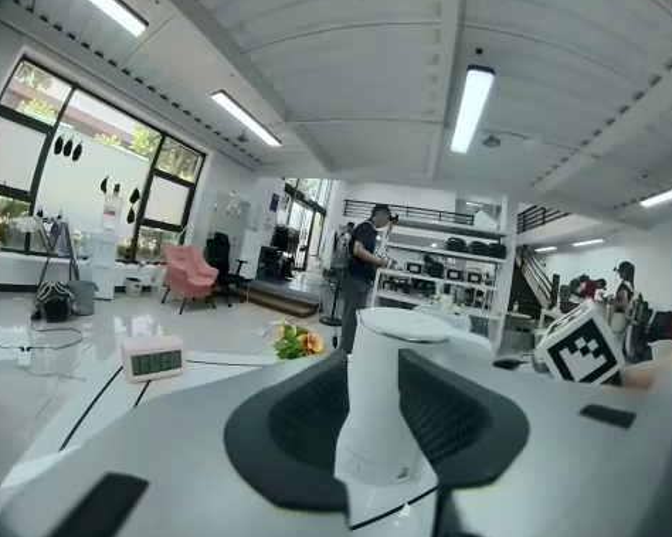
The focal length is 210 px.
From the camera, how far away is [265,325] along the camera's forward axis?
2.867 meters

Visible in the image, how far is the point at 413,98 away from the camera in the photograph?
1.723 meters

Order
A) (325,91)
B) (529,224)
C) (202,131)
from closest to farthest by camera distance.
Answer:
(325,91), (202,131), (529,224)

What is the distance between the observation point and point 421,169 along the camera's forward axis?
3.236 m

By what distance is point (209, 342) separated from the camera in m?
2.086

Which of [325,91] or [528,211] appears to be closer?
[325,91]

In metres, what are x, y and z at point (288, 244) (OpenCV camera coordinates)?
(-1.164, -0.578, 5.211)

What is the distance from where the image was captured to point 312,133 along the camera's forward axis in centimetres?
291.7

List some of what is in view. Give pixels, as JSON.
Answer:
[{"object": "kettle", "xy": [386, 391]}]

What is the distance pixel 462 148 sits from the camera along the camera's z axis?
1832 mm

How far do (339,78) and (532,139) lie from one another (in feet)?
7.568

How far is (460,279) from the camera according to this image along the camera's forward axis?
2906 millimetres

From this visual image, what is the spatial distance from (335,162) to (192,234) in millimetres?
2911

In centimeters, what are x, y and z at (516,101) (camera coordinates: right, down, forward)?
(167.0, -160.8, 122.9)

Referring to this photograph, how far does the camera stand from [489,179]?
9.426 feet

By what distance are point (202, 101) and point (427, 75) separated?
2.947 metres

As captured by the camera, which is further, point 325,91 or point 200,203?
point 200,203

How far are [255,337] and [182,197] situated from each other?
290.6cm
